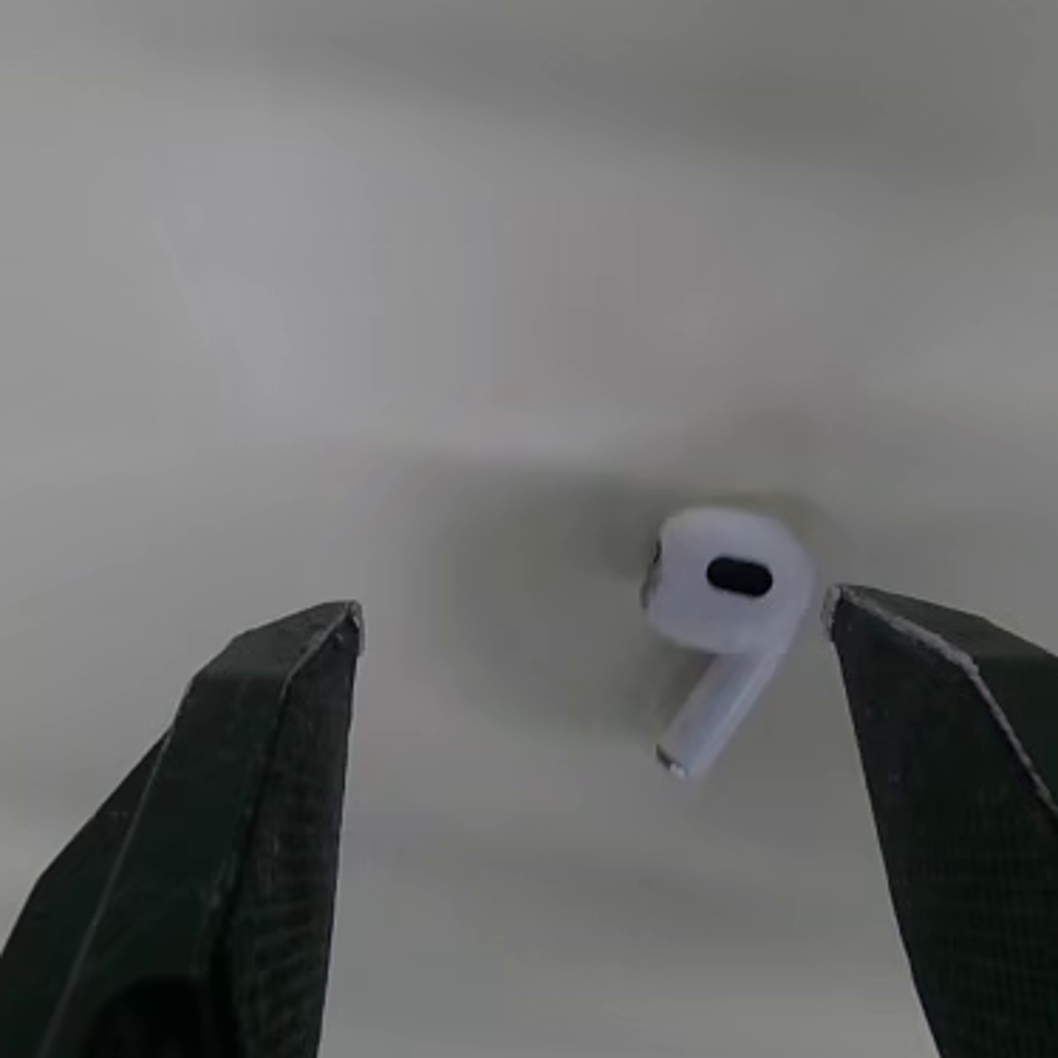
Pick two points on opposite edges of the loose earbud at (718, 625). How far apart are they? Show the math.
Actual size ~ 2.8 cm
Opposite edges: (677, 772), (750, 514)
Apparent size = sqrt((750 - 677)**2 + (772 - 514)**2) = 268 px
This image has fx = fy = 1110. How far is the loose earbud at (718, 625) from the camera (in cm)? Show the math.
Distance from the camera = focal length * actual size / apparent size = 1110 * 2.8 / 268 = 11.6 cm
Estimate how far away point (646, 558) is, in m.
0.119
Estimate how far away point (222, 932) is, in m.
0.061
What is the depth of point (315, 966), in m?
0.076
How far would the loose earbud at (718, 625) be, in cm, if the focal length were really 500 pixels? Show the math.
Distance from the camera = focal length * actual size / apparent size = 500 * 2.8 / 268 = 5.2 cm
